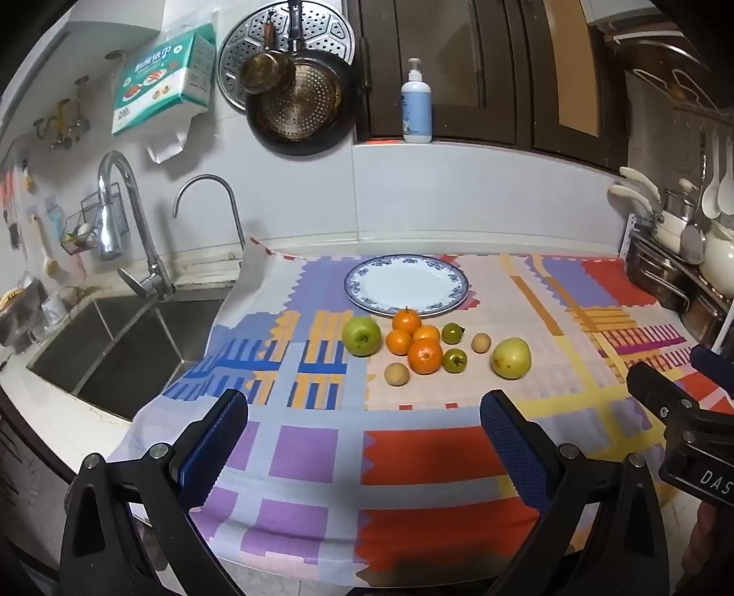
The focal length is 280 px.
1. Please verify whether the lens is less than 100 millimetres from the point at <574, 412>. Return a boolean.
False
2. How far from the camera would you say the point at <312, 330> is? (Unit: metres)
0.411 metres, roughly.
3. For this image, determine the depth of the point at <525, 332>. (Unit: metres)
Roughly 0.372 metres.
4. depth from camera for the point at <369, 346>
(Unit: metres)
The camera is 0.342 metres from the point at <369, 346>.
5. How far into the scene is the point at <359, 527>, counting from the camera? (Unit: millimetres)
Roughly 180 millimetres.
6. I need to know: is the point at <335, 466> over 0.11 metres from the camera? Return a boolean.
True
